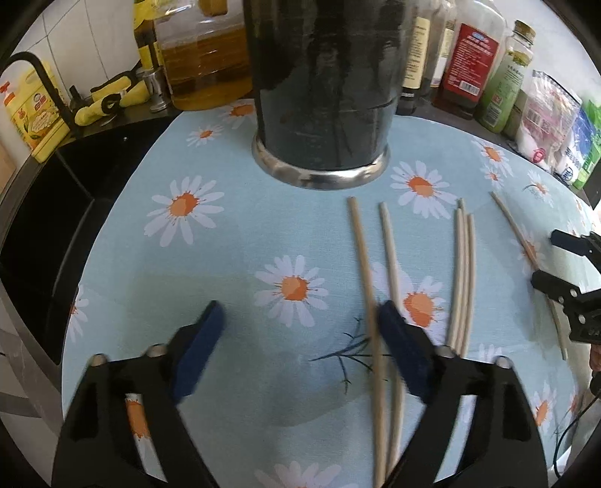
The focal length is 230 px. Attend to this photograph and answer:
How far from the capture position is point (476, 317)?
0.113m

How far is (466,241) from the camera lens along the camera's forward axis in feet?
0.452

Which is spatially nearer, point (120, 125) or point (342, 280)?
point (342, 280)

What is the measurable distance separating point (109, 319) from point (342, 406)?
0.505ft

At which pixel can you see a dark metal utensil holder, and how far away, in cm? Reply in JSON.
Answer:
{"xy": [322, 82], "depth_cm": 9.7}

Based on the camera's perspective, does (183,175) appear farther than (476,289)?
Yes

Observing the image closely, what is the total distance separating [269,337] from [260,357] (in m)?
0.012

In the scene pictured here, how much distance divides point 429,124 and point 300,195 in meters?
0.191

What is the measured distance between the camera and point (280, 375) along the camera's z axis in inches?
4.06

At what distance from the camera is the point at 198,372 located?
7.4cm

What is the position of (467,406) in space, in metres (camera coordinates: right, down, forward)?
(0.102, 0.098, 0.085)

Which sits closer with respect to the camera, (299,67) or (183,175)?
(299,67)

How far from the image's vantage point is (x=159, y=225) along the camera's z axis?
0.478 ft

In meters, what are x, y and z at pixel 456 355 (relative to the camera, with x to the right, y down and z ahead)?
(0.056, 0.040, 0.062)

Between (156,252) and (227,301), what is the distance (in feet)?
0.212

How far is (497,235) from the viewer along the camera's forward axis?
0.464ft

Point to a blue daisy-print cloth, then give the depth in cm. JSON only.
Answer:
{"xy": [233, 240], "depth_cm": 14.0}

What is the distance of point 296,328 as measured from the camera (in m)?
0.115

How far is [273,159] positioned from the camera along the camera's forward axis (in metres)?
0.163
